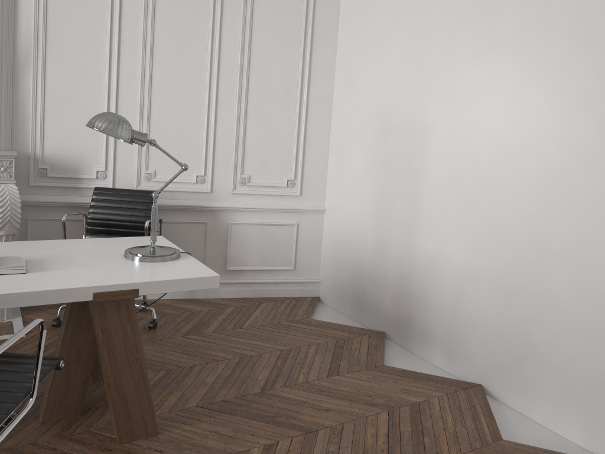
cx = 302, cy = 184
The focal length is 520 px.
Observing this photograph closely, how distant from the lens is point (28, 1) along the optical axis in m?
3.78

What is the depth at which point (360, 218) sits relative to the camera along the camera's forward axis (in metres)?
4.14

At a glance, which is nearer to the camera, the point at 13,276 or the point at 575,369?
the point at 13,276

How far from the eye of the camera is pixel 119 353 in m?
2.24

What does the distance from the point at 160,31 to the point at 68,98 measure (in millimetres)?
865

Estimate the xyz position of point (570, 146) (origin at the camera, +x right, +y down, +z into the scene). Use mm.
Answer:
(1369, -192, 2669)

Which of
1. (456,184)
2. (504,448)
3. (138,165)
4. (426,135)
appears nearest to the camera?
(504,448)

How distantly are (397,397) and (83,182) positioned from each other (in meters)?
2.75

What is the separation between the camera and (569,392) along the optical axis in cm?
266

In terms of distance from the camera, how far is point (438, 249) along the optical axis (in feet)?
11.3

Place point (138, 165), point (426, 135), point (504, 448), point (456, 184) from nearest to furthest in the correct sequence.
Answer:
point (504, 448), point (456, 184), point (426, 135), point (138, 165)

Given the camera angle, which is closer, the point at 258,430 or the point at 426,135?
the point at 258,430

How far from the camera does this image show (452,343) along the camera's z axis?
332 cm

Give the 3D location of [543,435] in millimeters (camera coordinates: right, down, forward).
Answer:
(1239, 1290, 2688)

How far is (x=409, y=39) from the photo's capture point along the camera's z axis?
3684 millimetres

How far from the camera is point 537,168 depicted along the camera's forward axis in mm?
2825

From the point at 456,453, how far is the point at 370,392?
0.62 meters

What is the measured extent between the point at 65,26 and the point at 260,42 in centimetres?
147

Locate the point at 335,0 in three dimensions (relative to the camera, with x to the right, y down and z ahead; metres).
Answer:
(0.28, -1.55, 4.40)

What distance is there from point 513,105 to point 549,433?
1.76 m

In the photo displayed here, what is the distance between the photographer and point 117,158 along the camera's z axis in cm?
406

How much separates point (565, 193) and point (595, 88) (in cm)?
54

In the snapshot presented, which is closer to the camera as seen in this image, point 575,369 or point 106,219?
point 575,369
